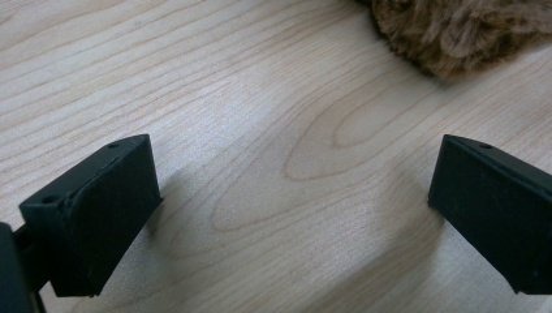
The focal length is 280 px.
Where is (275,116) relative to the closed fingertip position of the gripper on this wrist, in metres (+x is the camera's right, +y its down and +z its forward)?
(-0.005, -0.011, 0.003)

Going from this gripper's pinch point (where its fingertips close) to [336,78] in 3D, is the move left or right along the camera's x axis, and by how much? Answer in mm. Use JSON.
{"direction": "right", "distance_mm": 20}

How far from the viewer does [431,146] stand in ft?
0.35

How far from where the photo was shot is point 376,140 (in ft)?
0.35

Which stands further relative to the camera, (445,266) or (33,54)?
(33,54)

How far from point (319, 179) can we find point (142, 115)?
0.07 m

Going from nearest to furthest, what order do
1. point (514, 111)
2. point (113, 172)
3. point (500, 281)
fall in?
point (113, 172), point (500, 281), point (514, 111)

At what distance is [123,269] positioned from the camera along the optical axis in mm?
91

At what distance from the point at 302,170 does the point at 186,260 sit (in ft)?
0.16

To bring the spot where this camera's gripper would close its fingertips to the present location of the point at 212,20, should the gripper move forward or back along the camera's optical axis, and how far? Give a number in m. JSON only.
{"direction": "forward", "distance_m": 0.020}

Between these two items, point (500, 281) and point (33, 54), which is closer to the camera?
point (500, 281)

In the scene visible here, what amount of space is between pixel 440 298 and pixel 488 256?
28mm

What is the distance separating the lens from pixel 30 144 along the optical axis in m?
0.10

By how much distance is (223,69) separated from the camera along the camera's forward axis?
0.387 ft

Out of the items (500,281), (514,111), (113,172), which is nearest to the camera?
(113,172)

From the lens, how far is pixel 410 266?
0.09 metres

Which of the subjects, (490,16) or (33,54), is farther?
(33,54)

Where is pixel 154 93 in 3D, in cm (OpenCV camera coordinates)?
(-4.9, -2.6, 11.3)

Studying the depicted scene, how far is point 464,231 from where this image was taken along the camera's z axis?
0.08m

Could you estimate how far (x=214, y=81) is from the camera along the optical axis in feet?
0.38

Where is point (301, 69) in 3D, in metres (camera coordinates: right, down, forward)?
(0.011, -0.036, 0.119)

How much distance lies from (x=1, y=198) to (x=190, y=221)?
66 millimetres

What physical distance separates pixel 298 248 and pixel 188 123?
0.06 meters

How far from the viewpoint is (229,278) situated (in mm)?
91

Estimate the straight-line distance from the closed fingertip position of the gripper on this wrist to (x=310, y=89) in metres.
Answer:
0.03

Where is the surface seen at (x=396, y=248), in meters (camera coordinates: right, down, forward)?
(0.040, 0.031, 0.095)

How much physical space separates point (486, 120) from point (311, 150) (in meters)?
0.07
